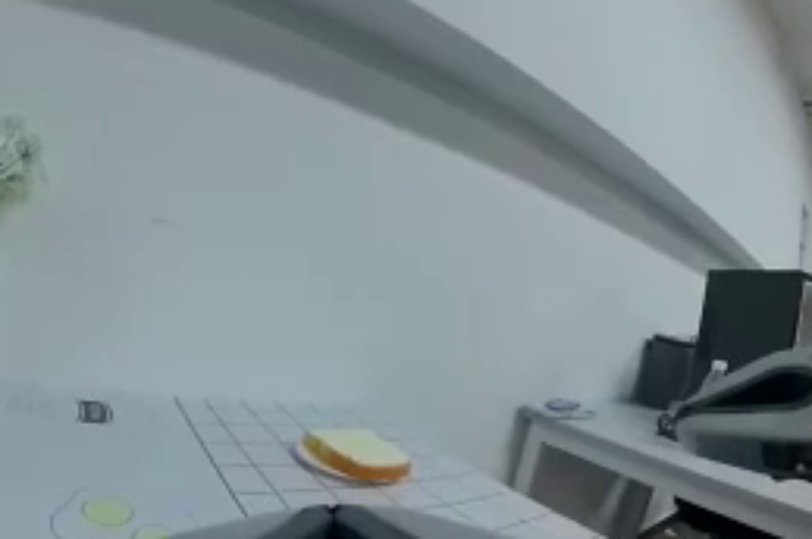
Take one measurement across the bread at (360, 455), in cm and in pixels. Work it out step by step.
Physical span ~ 13.1 cm
Edge pixels: (308, 455), (406, 455)
Span in pixels = 406 - 308 = 98 px
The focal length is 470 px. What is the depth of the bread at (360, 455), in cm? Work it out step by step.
Depth = focal length * physical span / span in pixels = 470 * 13.1 / 98 = 62.8 cm
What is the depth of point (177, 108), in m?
0.700
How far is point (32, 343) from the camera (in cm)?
63.6
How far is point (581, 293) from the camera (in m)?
1.289
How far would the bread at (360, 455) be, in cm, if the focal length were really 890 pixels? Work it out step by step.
Depth = focal length * physical span / span in pixels = 890 * 13.1 / 98 = 119.0 cm
